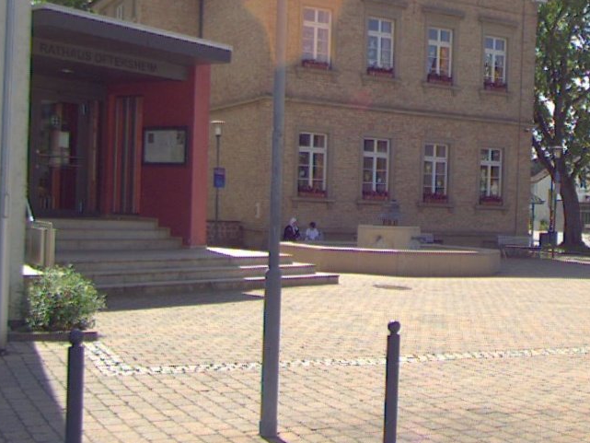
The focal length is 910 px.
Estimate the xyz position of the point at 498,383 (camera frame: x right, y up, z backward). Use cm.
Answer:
(184, -141, -801)

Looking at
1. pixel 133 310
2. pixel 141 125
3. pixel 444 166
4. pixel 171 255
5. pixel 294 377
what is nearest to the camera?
pixel 294 377

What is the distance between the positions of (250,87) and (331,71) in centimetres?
277

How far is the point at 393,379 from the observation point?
808 cm

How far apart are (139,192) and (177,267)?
418 centimetres

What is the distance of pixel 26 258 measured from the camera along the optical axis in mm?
12461

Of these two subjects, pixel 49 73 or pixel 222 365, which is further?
pixel 49 73

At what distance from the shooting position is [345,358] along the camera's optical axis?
905 cm

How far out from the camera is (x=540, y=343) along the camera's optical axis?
1015cm

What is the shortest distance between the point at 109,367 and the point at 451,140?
87.0 ft

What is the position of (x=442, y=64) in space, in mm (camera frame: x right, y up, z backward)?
(5491, 5570, -33202)

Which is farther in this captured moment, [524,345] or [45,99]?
[45,99]

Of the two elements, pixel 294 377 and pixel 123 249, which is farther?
pixel 123 249

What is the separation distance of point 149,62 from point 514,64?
20.3m

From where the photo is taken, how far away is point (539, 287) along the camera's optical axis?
57.8ft

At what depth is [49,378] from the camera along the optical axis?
25.2 ft

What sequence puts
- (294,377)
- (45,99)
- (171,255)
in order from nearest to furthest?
1. (294,377)
2. (171,255)
3. (45,99)

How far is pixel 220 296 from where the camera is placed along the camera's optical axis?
13.7 meters

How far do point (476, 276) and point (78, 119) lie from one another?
8.92 meters

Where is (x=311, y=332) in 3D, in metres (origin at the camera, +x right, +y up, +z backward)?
(0.22, -1.25, -10.55)

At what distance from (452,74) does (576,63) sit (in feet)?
28.3

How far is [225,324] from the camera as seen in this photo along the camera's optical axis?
438 inches

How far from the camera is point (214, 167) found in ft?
97.2
